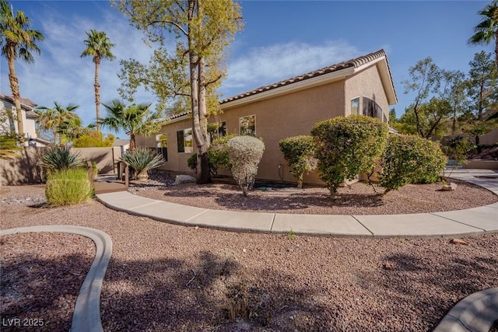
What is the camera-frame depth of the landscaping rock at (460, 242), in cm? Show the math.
Edges: (449, 241), (467, 243)
Real span parallel to the image plane ≈ 28.6 cm
Apparent span = sqrt((467 - 449)^2 + (243 - 241)^2) = 18 px
Focal length ≈ 210 px
Distance from the camera = focal length * real span / apparent span = 210 * 28.6 / 18 = 333.7 cm
